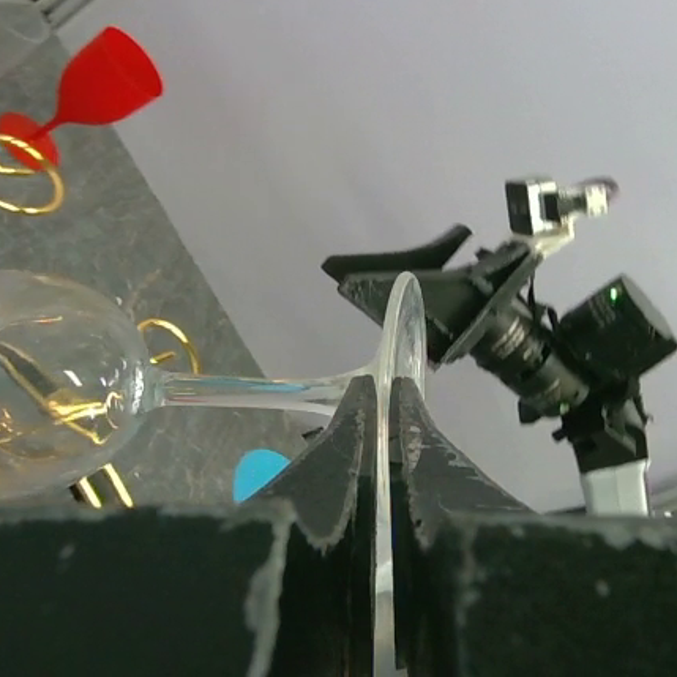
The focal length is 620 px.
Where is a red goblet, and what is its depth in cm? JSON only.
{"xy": [111, 78], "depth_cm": 62.1}
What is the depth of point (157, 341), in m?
0.738
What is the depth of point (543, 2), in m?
0.753
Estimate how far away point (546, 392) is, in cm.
46.1
